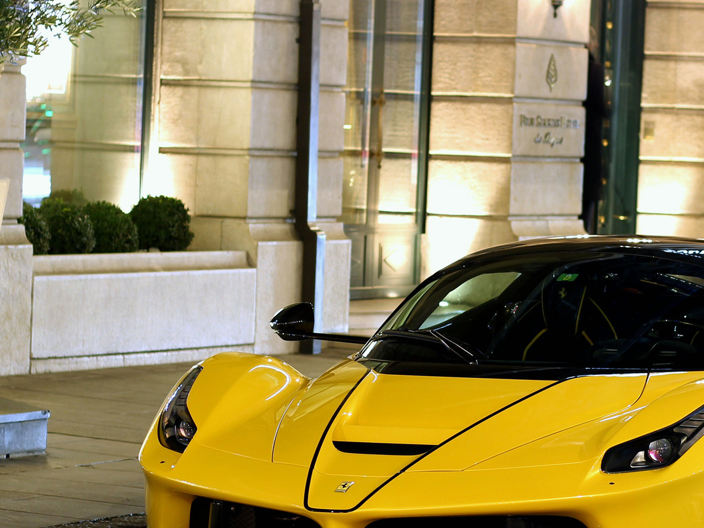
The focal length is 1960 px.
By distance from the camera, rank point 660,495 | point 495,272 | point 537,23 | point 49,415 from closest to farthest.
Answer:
point 660,495 < point 495,272 < point 49,415 < point 537,23

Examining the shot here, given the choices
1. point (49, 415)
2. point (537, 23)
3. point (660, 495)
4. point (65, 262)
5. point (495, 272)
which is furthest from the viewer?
point (537, 23)

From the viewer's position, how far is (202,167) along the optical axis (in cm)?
1478

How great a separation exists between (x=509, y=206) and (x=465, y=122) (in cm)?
84

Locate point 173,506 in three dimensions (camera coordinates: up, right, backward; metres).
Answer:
(-0.78, -0.57, -6.34)

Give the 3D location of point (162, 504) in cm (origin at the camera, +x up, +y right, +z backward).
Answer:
(-78, -61, -636)

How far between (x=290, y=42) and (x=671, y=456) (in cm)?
916

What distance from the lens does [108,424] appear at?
10598 mm

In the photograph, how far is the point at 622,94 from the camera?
19762mm

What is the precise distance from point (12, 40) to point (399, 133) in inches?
324

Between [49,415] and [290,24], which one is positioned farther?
[290,24]

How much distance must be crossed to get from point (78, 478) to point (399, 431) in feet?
9.76

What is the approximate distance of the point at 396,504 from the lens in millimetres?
5826

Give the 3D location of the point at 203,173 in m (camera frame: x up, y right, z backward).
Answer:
(0.67, -1.10, -14.78)

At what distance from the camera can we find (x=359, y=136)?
17.0 m

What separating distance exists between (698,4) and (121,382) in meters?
9.06

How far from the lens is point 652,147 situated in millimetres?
19644

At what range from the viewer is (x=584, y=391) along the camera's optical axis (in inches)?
250

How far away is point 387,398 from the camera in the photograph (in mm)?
6486

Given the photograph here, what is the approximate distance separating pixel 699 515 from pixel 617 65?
46.4 ft

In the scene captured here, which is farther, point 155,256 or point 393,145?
point 393,145

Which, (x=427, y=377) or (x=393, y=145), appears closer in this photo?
(x=427, y=377)

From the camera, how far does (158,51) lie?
15.0 meters
